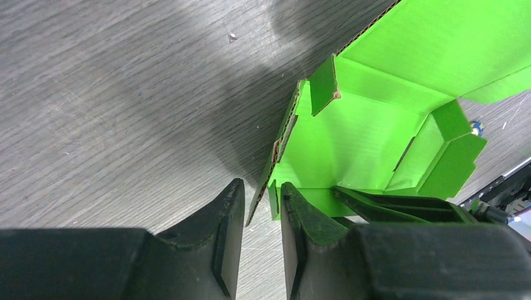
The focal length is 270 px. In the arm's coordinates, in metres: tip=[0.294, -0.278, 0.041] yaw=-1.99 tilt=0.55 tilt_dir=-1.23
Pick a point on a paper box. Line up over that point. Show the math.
Paper box: at (375, 137)
Where the gripper would land: (244, 162)
Error right in the picture ≈ 0.099 m
Error up in the picture ≈ 0.001 m
Picture right, in the arm's axes = (cos(yaw), sin(yaw)) = (cos(-1.99), sin(-1.99)) = (-0.407, -0.913)
Picture up, in the arm's axes = (-sin(yaw), cos(yaw)) = (0.913, -0.407)
Move = error right × picture right + error up × picture up = 0.099 × (-0.407, -0.913) + 0.001 × (0.913, -0.407) = (-0.039, -0.091) m
Target = tip + move = (0.294, -0.278) + (-0.039, -0.091) = (0.255, -0.369) m
Distance to move = √((-0.039)² + (-0.091)²) = 0.099 m
Lined up to begin with (within 0.02 m)? 0.099 ≥ 0.02, so no
